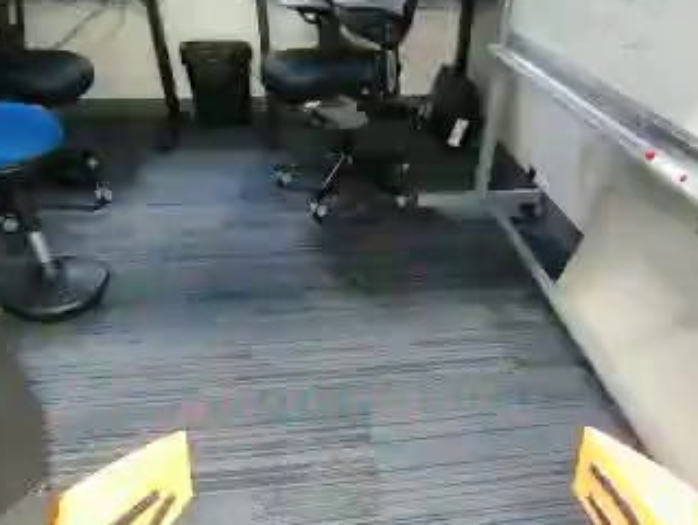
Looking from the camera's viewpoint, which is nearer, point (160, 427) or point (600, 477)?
point (600, 477)

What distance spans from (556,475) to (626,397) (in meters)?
0.314

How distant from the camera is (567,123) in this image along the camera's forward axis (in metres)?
2.010

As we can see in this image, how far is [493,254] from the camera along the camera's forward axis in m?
1.962

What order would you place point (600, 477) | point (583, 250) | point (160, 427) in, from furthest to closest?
point (583, 250)
point (160, 427)
point (600, 477)

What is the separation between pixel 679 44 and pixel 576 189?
958 mm

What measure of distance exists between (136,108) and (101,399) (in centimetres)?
235.6

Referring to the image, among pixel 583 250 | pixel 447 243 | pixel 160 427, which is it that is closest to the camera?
pixel 160 427

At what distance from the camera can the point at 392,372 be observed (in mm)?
1447

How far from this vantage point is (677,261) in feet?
3.973

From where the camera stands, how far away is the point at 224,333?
159.2 cm

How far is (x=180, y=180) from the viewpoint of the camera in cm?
252.8

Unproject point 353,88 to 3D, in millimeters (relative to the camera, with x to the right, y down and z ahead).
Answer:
(20, -643, 2055)

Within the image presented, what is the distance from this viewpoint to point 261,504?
1.103 metres

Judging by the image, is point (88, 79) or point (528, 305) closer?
point (528, 305)

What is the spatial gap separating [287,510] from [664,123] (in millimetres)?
1130

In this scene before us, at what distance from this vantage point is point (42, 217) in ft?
7.223

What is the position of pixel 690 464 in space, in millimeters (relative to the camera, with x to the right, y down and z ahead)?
(783, 462, 1104)

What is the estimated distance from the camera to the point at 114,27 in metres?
3.085

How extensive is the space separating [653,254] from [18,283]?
6.075 feet

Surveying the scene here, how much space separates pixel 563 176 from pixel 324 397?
133.6 centimetres

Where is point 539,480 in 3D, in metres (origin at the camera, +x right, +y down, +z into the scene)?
(0.443, 0.507, 1.140)
